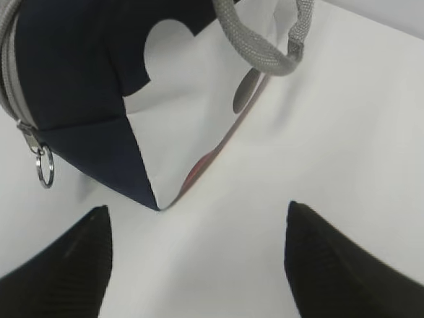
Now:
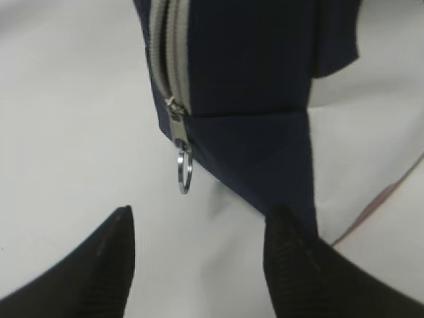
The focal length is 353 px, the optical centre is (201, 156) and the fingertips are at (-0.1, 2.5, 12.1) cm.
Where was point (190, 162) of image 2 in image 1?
[50, 162]
